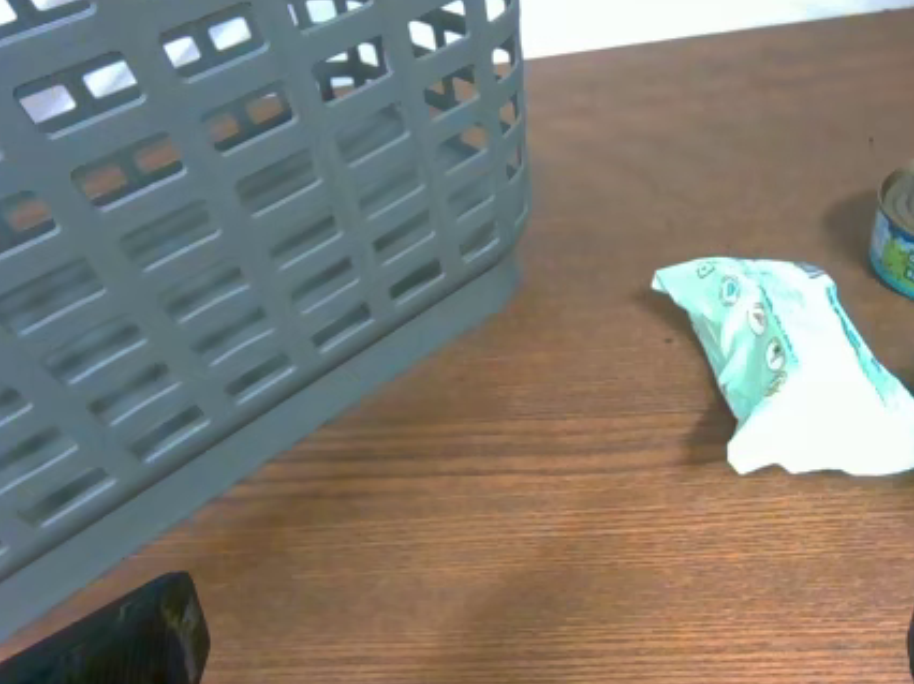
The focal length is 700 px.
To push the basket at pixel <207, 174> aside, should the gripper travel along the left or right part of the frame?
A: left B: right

A: left

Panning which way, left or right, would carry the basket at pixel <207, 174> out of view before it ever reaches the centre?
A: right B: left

A: right

